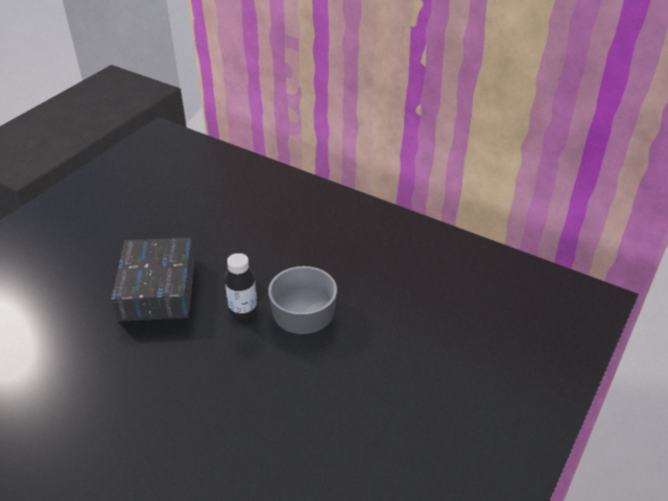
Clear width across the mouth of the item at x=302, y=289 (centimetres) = 9.5 centimeters
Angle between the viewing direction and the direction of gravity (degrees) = 49 deg
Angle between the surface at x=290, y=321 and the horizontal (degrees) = 84 deg
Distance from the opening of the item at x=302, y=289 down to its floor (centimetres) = 3.9 centimeters
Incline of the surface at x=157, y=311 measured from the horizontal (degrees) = 90 deg
